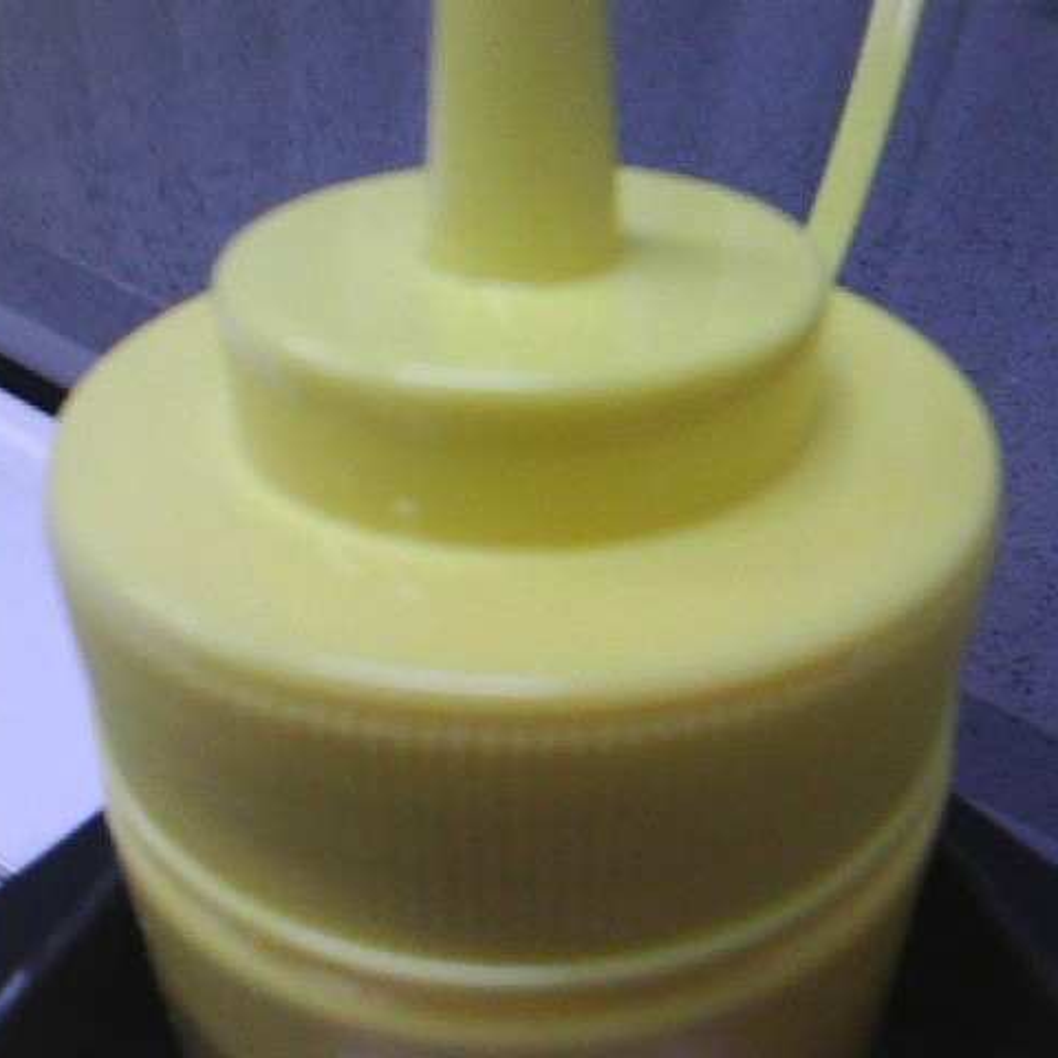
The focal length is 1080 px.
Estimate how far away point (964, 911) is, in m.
0.074
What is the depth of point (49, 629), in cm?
39.0
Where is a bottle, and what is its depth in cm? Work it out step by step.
Position in the image: (523, 545)
Endpoints: (54, 529), (992, 529)
Size in the image = 992 - 54 = 938 px
Physical size ~ 5.5 cm
Distance from the camera = focal length * physical size / size in the image = 1080 * 5.5 / 938 = 6.3 cm
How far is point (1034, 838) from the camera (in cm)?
31.9
